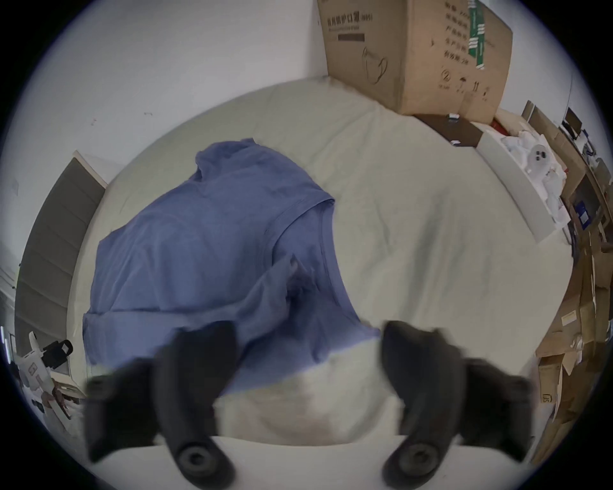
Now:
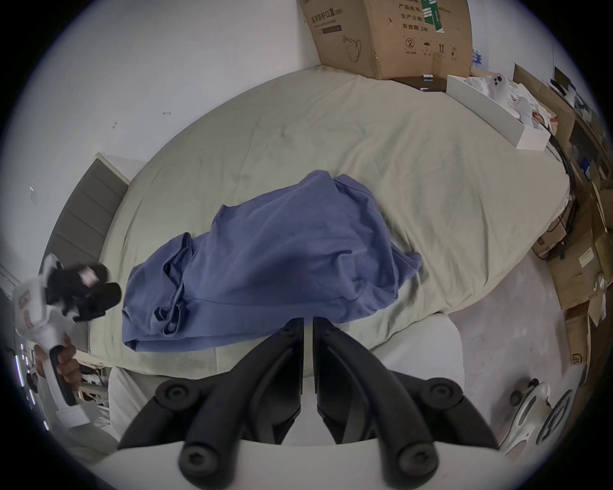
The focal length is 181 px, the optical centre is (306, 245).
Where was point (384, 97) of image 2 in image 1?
[410, 152]
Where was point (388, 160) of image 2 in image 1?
[412, 294]
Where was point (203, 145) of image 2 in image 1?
[177, 177]
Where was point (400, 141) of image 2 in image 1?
[431, 255]
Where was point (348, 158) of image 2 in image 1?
[364, 284]
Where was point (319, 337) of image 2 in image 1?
on the gripper
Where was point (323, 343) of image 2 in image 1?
on the gripper
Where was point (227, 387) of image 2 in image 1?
on the gripper
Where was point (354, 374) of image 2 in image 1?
on the gripper
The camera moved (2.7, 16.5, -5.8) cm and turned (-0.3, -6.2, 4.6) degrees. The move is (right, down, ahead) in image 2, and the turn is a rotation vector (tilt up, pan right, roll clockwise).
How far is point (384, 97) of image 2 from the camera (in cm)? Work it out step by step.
Same point in image 1: (410, 152)
Lens distortion: too large to triangulate
Estimated depth ~ 32.0 cm
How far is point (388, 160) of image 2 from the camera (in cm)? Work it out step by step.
Same point in image 1: (412, 294)
Lens distortion: too large to triangulate
Estimated depth ~ 22.3 cm
